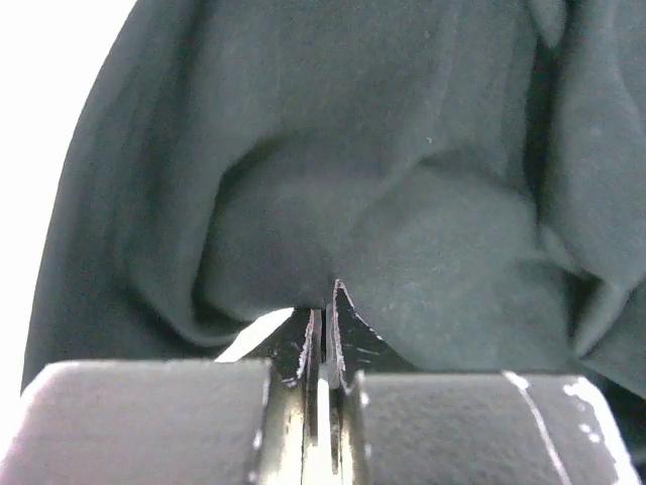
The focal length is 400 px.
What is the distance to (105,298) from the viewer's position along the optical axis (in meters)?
0.130

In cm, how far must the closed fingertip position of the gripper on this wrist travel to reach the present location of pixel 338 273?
1.0

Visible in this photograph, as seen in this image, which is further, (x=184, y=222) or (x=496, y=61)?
(x=496, y=61)

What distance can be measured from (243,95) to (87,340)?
0.312 ft

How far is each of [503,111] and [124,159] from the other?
14.2cm

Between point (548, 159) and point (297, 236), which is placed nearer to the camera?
point (297, 236)

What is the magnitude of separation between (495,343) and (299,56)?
0.516 ft

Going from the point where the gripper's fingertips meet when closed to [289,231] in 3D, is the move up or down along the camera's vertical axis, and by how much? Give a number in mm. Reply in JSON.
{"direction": "up", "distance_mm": 23}

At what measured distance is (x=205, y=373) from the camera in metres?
0.033

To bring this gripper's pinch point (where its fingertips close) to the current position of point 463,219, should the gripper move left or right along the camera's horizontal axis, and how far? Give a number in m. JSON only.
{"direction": "right", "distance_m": 0.058}

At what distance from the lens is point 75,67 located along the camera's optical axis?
0.103 meters

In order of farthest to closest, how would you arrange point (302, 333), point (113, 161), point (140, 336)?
point (140, 336), point (113, 161), point (302, 333)

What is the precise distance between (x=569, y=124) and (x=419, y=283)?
88 mm

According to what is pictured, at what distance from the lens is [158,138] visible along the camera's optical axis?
4.78 inches

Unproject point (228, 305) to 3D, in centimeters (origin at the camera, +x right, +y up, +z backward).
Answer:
(-3.6, -2.2, -14.2)

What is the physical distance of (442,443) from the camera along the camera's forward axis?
3.0 centimetres

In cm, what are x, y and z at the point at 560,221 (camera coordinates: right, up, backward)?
(10.3, 1.0, -17.4)

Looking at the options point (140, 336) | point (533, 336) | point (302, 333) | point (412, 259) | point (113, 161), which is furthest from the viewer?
point (533, 336)

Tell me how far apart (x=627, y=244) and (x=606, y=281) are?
0.021 metres

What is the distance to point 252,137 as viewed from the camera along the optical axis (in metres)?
0.131

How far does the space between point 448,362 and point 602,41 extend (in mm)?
146

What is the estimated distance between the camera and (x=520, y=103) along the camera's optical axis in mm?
160

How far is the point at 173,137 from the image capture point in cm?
12.2

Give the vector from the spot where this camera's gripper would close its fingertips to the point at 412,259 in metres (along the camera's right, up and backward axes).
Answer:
(0.036, 0.013, -0.013)

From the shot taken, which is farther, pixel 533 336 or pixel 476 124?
pixel 533 336

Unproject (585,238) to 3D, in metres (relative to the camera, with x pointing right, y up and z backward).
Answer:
(0.115, 0.002, -0.174)

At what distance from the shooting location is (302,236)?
0.467ft
